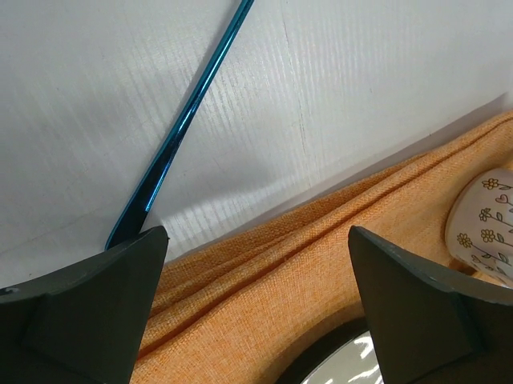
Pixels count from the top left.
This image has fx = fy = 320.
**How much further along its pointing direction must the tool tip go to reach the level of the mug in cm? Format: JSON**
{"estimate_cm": 5.3}

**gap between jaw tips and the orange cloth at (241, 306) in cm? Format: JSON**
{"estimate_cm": 4.7}

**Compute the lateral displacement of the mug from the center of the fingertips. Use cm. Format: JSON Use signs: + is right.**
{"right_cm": 16.8}

